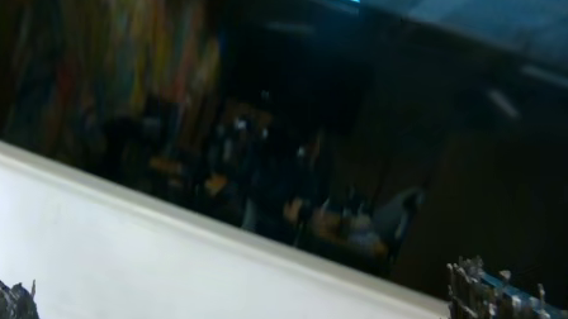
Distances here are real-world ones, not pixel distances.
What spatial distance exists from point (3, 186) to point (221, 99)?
0.418 m

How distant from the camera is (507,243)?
77.0 cm

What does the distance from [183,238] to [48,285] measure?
0.834 feet

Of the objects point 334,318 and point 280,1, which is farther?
point 280,1

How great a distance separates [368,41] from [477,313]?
0.742 meters

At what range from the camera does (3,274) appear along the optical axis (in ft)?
2.182

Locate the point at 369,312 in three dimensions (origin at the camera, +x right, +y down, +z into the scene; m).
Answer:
(0.138, 0.251, 0.691)

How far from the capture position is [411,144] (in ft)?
2.527

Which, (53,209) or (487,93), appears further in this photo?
(487,93)

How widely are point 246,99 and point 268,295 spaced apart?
0.350 metres

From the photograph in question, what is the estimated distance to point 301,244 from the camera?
2.467ft

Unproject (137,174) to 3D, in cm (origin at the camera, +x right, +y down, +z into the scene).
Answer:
(-27.4, 2.7, 74.4)

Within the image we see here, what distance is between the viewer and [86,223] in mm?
670

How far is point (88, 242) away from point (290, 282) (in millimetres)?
353

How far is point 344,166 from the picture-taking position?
763mm

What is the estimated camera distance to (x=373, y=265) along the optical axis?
0.759 meters

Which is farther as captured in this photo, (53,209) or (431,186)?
(431,186)

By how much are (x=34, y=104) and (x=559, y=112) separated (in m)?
0.963

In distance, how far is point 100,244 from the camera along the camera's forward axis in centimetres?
67.1

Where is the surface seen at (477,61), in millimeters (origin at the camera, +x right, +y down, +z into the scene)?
(345, -177, 787)

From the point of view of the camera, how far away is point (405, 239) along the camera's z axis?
2.501ft
